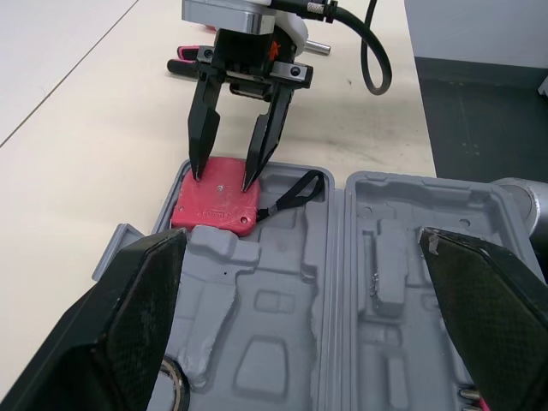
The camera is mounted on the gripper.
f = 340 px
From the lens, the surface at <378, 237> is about 8.7 inches away.
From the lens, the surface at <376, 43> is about 8.4 inches away.
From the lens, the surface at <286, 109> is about 9.0 inches away.
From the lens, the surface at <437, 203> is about 9.9 inches away.
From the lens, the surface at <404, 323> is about 7.9 inches away.
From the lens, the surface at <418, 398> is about 6.9 inches away.
